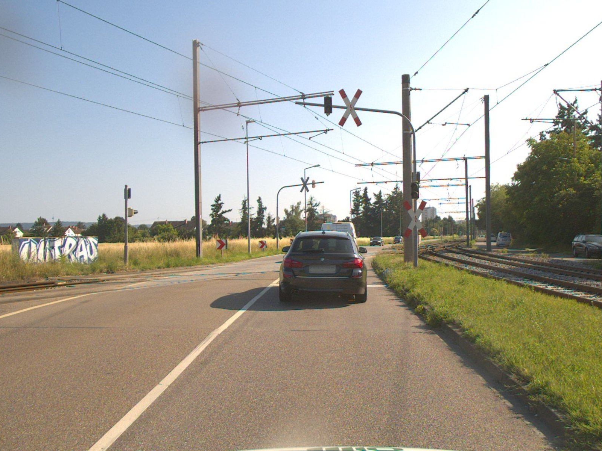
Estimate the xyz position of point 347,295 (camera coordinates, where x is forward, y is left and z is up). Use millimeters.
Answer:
(12510, -953, -1373)

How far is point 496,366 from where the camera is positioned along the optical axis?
649 cm

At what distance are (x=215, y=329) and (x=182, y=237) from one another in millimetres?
24723

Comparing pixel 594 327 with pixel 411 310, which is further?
pixel 411 310

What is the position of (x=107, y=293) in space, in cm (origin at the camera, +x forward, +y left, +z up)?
(1422, 447, -150)

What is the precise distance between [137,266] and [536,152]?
42352 mm

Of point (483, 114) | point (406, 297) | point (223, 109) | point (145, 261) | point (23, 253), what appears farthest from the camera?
point (483, 114)

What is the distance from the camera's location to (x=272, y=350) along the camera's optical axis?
7.75 meters

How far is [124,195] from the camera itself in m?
24.9

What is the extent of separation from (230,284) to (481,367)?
35.6 ft

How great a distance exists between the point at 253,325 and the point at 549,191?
49.0 metres

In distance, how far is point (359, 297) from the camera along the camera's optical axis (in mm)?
12466

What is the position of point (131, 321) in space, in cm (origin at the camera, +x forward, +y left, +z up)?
(1003, 276, -149)

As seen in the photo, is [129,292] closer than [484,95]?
Yes

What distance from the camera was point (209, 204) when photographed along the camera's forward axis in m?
32.9

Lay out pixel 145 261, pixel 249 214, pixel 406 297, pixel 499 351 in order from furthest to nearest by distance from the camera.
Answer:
pixel 249 214 > pixel 145 261 > pixel 406 297 > pixel 499 351

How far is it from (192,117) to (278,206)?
69.6ft

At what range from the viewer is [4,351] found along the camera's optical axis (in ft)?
25.0

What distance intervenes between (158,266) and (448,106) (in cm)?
1401

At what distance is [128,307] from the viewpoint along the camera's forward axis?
11.6 m

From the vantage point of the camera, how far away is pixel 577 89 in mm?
24239

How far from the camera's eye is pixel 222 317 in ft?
34.7
